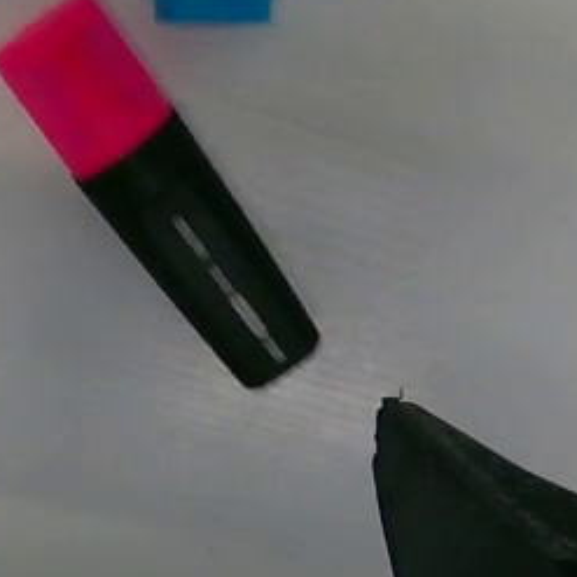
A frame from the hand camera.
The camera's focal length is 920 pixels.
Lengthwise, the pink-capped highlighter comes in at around 0.10 m.
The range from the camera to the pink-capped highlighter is 0.19 m.
